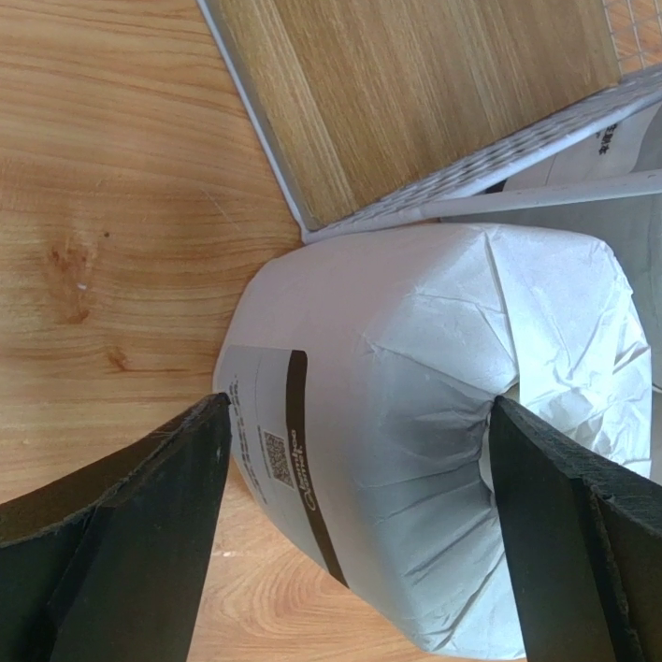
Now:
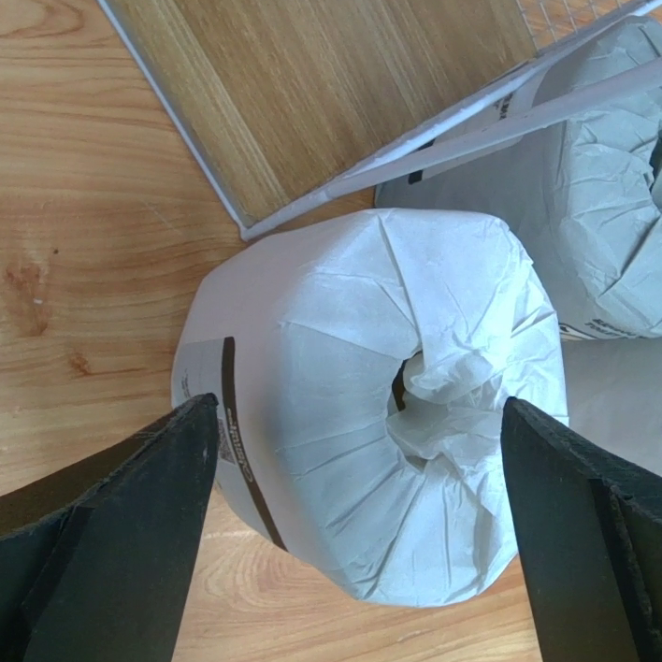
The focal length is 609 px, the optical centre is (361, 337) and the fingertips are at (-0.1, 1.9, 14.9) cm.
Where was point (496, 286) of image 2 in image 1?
[600, 317]
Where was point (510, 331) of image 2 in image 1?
[612, 367]
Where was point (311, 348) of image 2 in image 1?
[406, 378]
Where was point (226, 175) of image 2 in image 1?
[296, 172]
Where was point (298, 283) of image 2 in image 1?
[394, 304]
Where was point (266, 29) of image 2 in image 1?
[355, 20]
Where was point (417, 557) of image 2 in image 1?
[498, 611]
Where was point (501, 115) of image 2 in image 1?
[603, 145]
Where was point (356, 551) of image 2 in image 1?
[435, 601]
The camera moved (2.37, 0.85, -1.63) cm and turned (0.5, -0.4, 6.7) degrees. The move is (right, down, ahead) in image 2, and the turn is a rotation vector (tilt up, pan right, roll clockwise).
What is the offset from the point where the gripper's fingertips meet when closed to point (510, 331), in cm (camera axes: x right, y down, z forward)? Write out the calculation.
In image 1: (612, 367)
Lens distortion: small
Without the rotation = (612, 367) rotated by (-0.5, 0.4, -6.7) degrees = (619, 343)
Shift in x = 619 - 510 = 109 px
Pixels from centre = 619 - 361 = 258 px
Depth = (focal length * move right - pixels from centre * move ahead) / shift = (609 * 2.37 - 258 * (-1.63)) / 109 = (1443.33 - (-420.54)) / 109 = 1863.87 / 109 = 17.1 cm
Right of the camera = (x - centre x) * depth / focal length = (510 - 361) * 17.1 / 609 = 4.2 cm
Down from the camera = (y - centre y) * depth / focal length = (331 - 337) * 17.1 / 609 = -0.2 cm
Offset = (right, down, depth) - fingertips = (4.2, -0.2, 17.1) - (-0.1, 1.9, 14.9) = (4.3, -2.1, 2.2) cm
Between the fingers? no
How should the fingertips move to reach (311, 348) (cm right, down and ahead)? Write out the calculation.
In image 1: (406, 378)
Lens distortion: small
Without the rotation = (406, 378) rotated by (-0.5, 0.4, -6.7) degrees = (415, 378)
Shift in x = 415 - 311 = 104 px
Pixels from centre = 415 - 361 = 54 px
Depth = (focal length * move right - pixels from centre * move ahead) / shift = (609 * 2.37 - 54 * (-1.63)) / 104 = (1443.33 - (-88.02)) / 104 = 1531.35 / 104 = 14.7 cm
Right of the camera = (x - centre x) * depth / focal length = (311 - 361) * 14.7 / 609 = -1.2 cm
Down from the camera = (y - centre y) * depth / focal length = (348 - 337) * 14.7 / 609 = 0.3 cm
Offset = (right, down, depth) - fingertips = (-1.2, 0.3, 14.7) - (-0.1, 1.9, 14.9) = (-1.1, -1.6, -0.2) cm
Between the fingers? maybe
